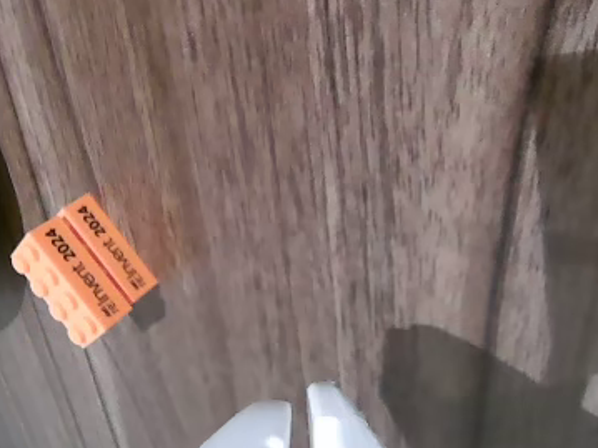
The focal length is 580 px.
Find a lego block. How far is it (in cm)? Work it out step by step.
Location: (85, 214)
Opposite edges: (74, 202), (145, 292)
Span in pixels = sqrt((145 - 74)**2 + (292 - 202)**2) = 115 px
True span ~ 3.4 cm
Distance = focal length * true span / span in pixels = 580 * 3.4 / 115 = 17.1 cm
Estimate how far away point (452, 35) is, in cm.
9.5
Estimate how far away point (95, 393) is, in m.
0.236
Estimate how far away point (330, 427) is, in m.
0.089
